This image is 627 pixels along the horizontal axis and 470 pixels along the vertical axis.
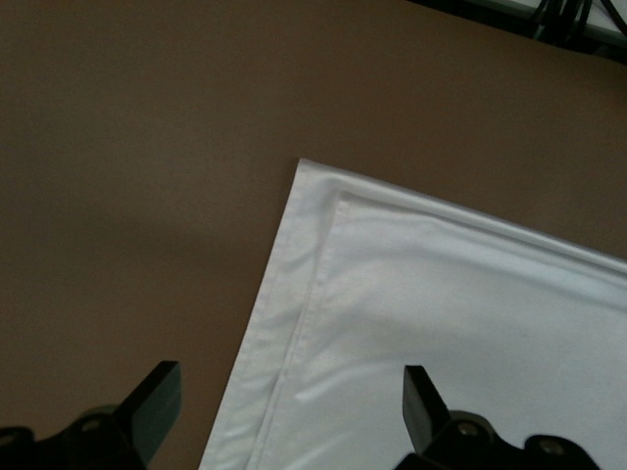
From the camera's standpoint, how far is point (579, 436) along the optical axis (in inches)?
13.40

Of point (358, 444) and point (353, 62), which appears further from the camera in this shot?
point (358, 444)

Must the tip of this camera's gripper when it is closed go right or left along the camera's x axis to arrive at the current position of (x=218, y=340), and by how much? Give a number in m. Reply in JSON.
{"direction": "left", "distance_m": 0.077}

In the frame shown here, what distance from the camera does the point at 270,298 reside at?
336mm

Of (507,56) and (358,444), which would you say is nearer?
(507,56)

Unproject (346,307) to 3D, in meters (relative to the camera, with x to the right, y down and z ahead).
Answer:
(0.026, 0.060, 0.335)

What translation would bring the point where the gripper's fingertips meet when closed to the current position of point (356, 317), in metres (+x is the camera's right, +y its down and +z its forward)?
(0.045, 0.007, 0.171)

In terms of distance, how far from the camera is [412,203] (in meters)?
0.33

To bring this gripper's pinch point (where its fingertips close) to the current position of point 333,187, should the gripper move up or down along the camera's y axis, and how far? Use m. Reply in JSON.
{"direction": "up", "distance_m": 0.107}

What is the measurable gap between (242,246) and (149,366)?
14.1 cm

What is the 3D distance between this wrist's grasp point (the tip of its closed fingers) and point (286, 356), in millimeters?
180

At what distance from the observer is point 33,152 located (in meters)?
0.33

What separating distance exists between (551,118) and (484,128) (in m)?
0.06

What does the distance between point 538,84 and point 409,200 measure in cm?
14.8

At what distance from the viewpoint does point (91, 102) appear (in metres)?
0.33

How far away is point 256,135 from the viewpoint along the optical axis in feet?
1.07

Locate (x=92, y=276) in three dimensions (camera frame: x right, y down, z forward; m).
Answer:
(-0.201, 0.033, 0.338)

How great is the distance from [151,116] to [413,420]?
31.4 cm

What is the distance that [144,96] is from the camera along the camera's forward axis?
12.83 inches

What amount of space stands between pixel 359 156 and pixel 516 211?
146mm

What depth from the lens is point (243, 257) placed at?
0.34 m

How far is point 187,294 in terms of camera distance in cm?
33.8

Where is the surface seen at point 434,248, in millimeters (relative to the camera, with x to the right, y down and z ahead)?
(102, 8, 329)

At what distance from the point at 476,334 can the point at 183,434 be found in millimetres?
281
